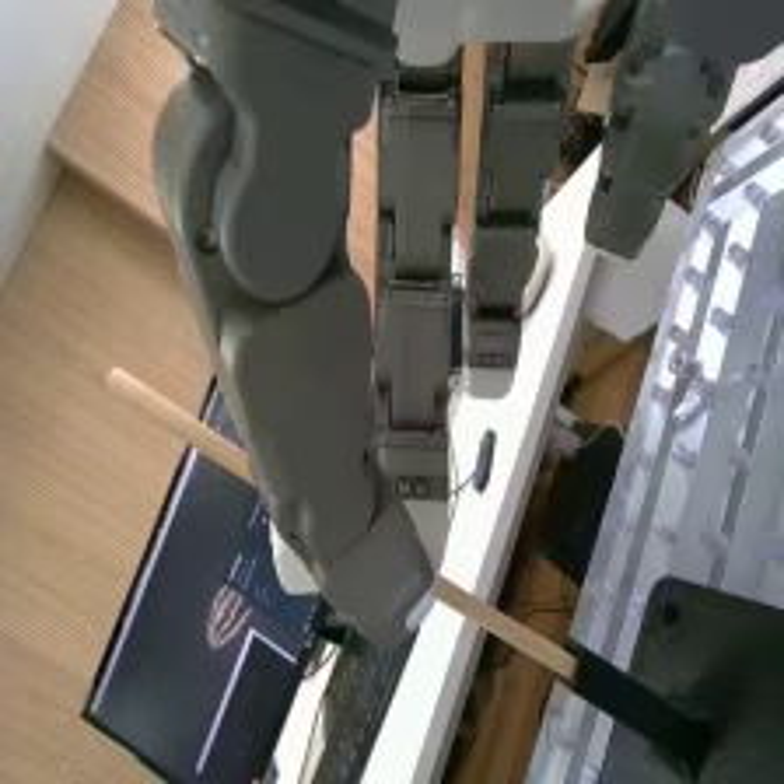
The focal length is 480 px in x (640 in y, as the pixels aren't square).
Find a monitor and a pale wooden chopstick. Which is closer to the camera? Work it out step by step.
Monitor: at (201, 596), depth ≈ 83.5 cm
Pale wooden chopstick: at (498, 624), depth ≈ 13.5 cm
Comparison: 13.5 < 83.5
Answer: pale wooden chopstick
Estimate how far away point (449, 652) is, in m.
0.500
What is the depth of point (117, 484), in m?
2.447
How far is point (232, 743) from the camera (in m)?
0.814
